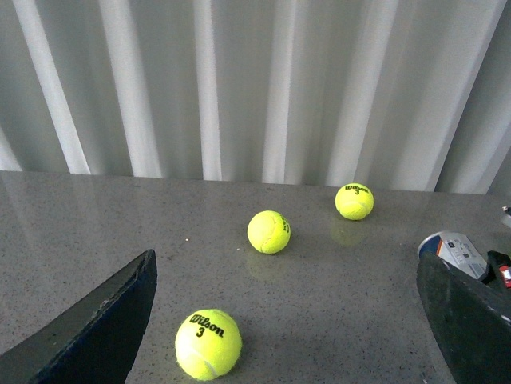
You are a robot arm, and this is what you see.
<question>Side offset from my fingertips to the tennis can at pixel (458, 249) (cm)?</question>
<answer>Right 26.0 centimetres.</answer>
<question>Does the TCP fall short of the tennis can at pixel (458, 249) after 19 centimetres along its heading?</question>
<answer>Yes.</answer>
